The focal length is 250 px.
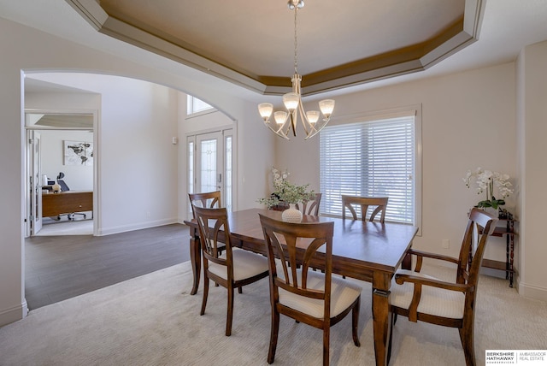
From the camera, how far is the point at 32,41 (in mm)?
2207

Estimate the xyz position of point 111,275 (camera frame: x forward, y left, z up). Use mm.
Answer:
(3080, 1997, -1144)

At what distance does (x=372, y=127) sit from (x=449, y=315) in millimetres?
2966

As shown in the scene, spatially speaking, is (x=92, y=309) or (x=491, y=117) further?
(x=491, y=117)

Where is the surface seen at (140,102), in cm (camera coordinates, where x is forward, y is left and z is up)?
(550, 293, 178)

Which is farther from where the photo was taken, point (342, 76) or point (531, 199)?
point (342, 76)

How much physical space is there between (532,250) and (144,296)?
3956mm

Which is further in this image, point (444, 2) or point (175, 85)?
point (175, 85)

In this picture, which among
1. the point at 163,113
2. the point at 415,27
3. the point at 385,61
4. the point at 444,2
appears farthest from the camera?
the point at 163,113

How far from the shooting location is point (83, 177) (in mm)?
8164

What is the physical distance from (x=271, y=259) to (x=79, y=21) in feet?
8.41

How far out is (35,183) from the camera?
4949 millimetres

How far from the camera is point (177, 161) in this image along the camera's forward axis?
627 cm

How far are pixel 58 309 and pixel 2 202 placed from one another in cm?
107

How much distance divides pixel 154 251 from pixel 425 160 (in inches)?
169

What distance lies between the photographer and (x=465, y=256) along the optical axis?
1802 millimetres

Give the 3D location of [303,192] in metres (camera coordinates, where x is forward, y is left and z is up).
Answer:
(2.34, -0.28, -0.09)

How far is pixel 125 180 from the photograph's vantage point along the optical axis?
5273mm

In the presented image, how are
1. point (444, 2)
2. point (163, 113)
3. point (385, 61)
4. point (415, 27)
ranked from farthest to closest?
1. point (163, 113)
2. point (385, 61)
3. point (415, 27)
4. point (444, 2)

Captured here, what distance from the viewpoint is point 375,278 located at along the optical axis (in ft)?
4.76

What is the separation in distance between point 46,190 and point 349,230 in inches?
319

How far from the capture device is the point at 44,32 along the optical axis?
227 centimetres

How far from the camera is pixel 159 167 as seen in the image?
19.3 feet
